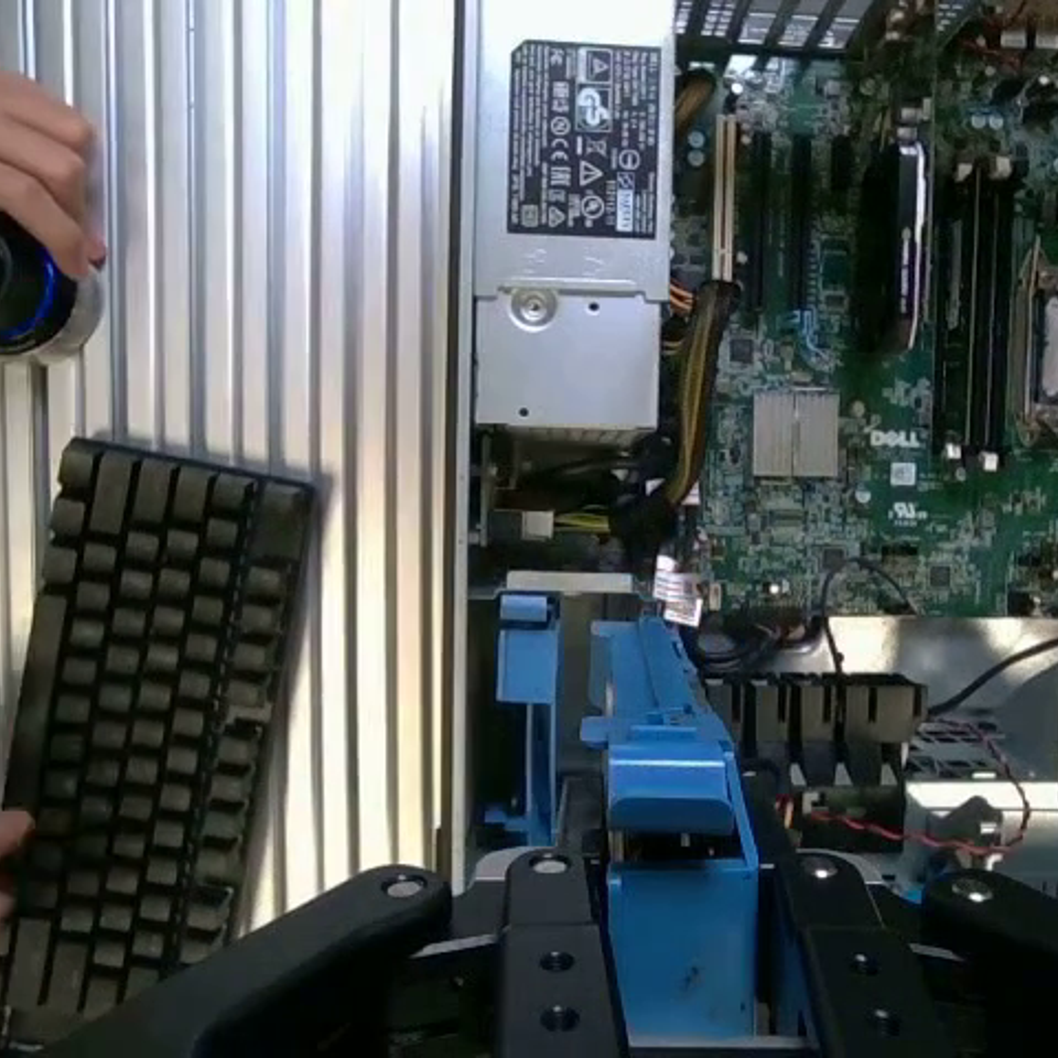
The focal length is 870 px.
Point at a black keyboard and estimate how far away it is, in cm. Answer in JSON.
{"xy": [170, 571], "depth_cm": 42.7}
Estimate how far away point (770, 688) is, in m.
0.383
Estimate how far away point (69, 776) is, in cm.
43.3
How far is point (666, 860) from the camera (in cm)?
11.7
